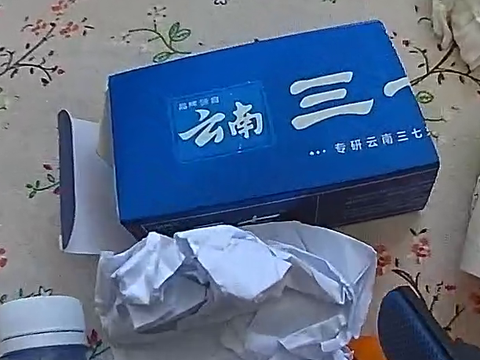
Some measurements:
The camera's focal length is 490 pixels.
Which is at less depth: the small carton at column 300, row 127 or the used tissue at column 226, row 325? Answer in a sentence.
Between the small carton at column 300, row 127 and the used tissue at column 226, row 325, the one closer to the camera is the used tissue.
Teleop here, how wide is the small carton at column 300, row 127 so I can set the jaws, in millimeters? Answer in a sentence.
In reality, the small carton at column 300, row 127 is 61 millimeters wide.
Q: distance between the used tissue at column 226, row 325 and the small carton at column 300, row 127, in millimeters? Answer in a sentence.
The 3D distance between the used tissue at column 226, row 325 and the small carton at column 300, row 127 comes to 67 millimeters.
